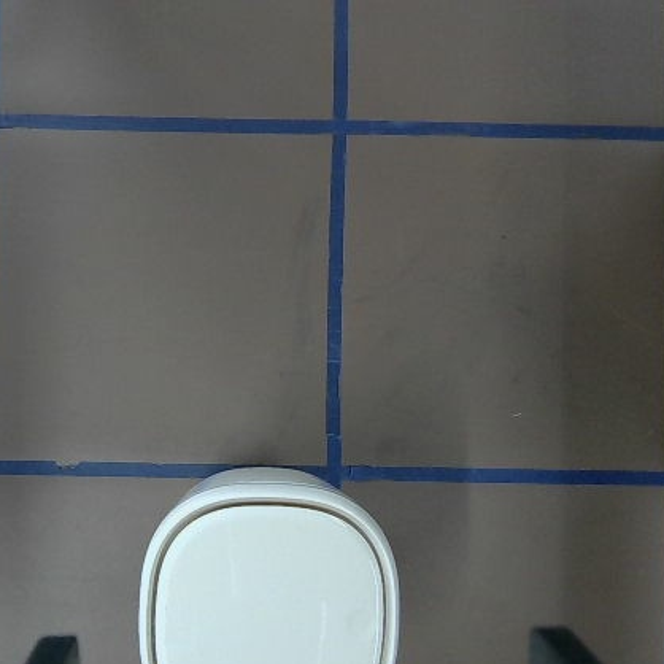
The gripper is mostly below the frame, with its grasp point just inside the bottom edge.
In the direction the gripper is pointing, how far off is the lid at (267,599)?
8.2 in

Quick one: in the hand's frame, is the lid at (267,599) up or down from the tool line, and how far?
2.8 in down

